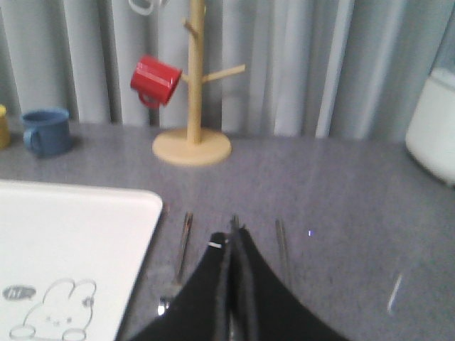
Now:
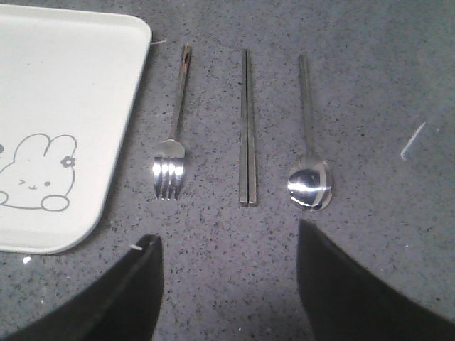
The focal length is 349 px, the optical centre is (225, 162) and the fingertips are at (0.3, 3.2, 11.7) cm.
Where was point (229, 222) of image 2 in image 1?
out of view
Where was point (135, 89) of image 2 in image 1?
[147, 244]
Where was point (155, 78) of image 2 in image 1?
[163, 236]
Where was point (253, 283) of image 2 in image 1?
out of view
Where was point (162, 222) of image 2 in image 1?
out of view
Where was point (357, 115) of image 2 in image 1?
[325, 264]
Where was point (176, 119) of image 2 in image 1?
[178, 268]
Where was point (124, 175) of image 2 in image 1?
[134, 312]
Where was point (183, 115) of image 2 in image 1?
[184, 265]
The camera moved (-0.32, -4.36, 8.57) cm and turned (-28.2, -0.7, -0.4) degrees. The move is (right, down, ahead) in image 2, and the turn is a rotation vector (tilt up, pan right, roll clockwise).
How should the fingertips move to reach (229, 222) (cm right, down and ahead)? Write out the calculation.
Same point in image 1: out of view, so can't triangulate
Depth ~ 26.7 cm
Right of the camera = (x - centre x) * depth / focal length = (229 - 225) * 26.7 / 349 = 0.3 cm
Down from the camera = (y - centre y) * depth / focal length = (222 - 162) * 26.7 / 349 = 4.6 cm
From the fingertips = (right, down, depth) - fingertips = (0.3, 4.6, 26.7) - (0.3, 3.2, 11.7) = (0.0, 1.4, 15.0) cm
Is that point where the fingertips would close? no
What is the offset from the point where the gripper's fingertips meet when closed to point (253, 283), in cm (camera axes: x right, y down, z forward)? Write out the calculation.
Same point in image 1: out of view, so can't triangulate
Depth ~ 24.2 cm
Right of the camera = (x - centre x) * depth / focal length = (253 - 225) * 24.2 / 349 = 1.9 cm
Down from the camera = (y - centre y) * depth / focal length = (283 - 162) * 24.2 / 349 = 8.4 cm
From the fingertips = (right, down, depth) - fingertips = (1.9, 8.4, 24.2) - (0.3, 3.2, 11.7) = (1.6, 5.2, 12.5) cm
Is that point where the fingertips would close? no
